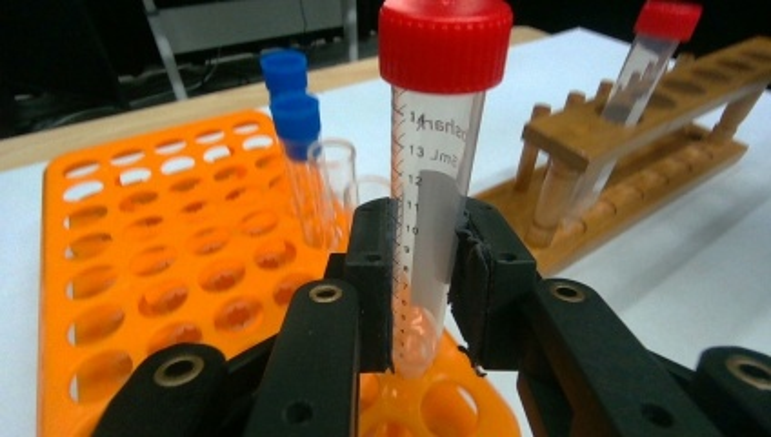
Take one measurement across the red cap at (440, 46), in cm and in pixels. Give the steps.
Actual span ≈ 1.8 cm
Edge pixels: (380, 46), (508, 46)
Span in pixels = 508 − 380 = 128 px
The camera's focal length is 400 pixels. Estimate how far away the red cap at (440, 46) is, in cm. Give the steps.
Distance from the camera = focal length × actual span / span in pixels = 400 × 1.8 / 128 = 5.6 cm
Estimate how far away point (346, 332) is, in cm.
6.1
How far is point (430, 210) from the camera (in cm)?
7.0
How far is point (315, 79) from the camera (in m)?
0.46
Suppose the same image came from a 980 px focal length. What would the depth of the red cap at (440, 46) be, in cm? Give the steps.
Distance from the camera = focal length × actual span / span in pixels = 980 × 1.8 / 128 = 13.8 cm
